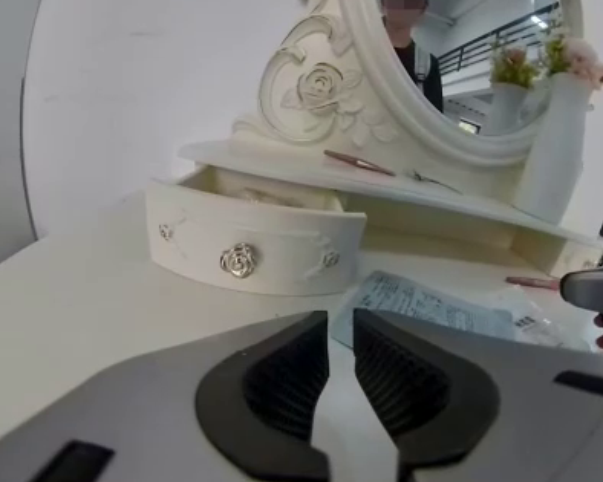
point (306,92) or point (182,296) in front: point (182,296)
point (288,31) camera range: 23.9 cm
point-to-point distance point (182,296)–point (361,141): 28.7 cm
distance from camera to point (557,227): 22.3 cm
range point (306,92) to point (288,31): 9.6 cm
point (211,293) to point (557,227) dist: 46.0 cm
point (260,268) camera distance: 17.6 cm
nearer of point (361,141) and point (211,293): point (211,293)
